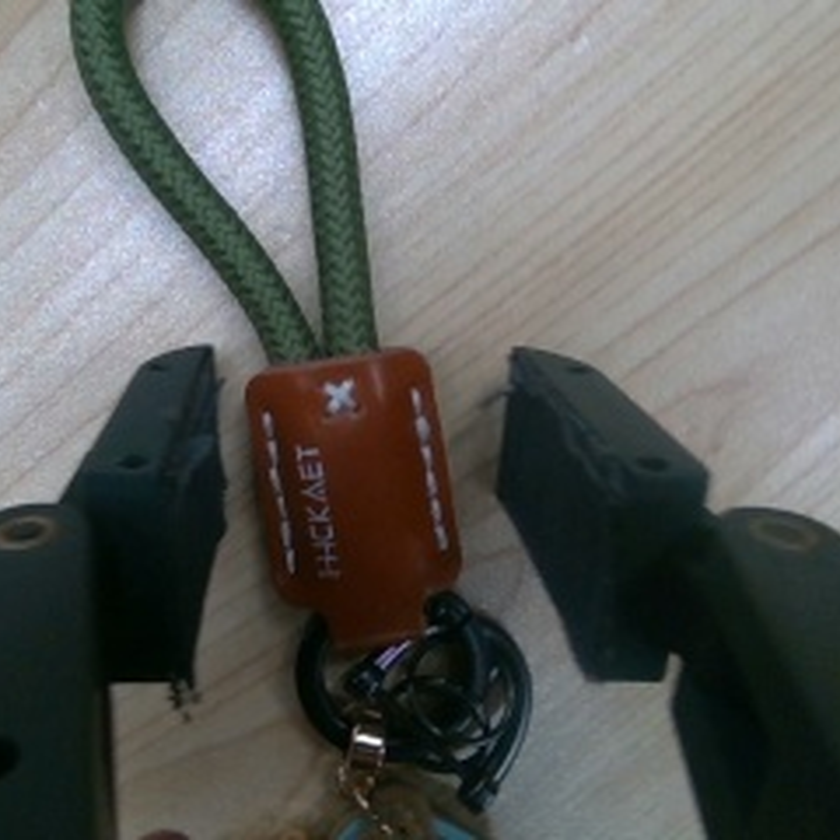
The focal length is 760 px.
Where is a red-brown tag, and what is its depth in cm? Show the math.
Position in the image: (344, 411)
Endpoints: (335, 362), (377, 646)
Size in the image = sqrt((377 - 335)^2 + (646 - 362)^2) = 287 px
True size: about 3.9 cm
Depth = focal length * true size / size in the image = 760 * 3.9 / 287 = 10.3 cm
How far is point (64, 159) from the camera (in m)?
0.11
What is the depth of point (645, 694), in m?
0.12
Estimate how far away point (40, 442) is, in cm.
11.1
